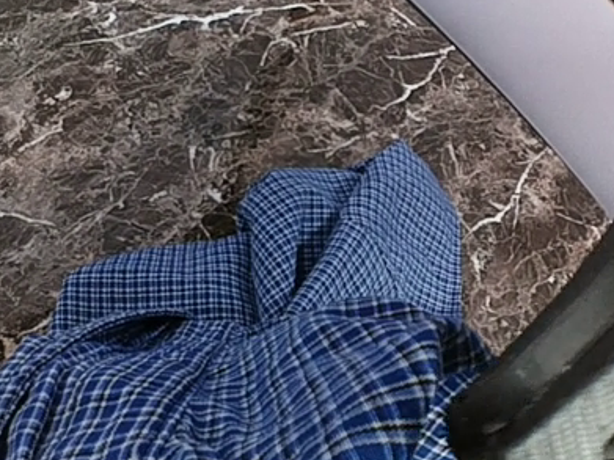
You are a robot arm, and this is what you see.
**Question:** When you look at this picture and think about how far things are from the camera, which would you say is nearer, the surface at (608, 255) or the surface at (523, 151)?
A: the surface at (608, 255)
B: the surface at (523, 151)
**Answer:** A: the surface at (608, 255)

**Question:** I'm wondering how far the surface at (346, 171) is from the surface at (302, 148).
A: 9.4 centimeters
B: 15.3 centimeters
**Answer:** A: 9.4 centimeters

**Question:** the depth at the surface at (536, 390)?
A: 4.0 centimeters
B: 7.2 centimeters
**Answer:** B: 7.2 centimeters

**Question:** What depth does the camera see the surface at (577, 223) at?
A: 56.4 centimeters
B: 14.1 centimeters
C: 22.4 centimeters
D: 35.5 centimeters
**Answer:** A: 56.4 centimeters

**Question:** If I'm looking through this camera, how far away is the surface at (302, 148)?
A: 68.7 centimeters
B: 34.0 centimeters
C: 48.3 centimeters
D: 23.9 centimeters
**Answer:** C: 48.3 centimeters

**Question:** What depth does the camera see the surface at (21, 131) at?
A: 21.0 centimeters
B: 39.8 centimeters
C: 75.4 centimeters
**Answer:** B: 39.8 centimeters

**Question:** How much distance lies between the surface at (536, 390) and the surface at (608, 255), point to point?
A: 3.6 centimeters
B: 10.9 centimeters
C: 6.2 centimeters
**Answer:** A: 3.6 centimeters

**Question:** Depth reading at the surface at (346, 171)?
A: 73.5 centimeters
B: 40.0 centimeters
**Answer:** B: 40.0 centimeters

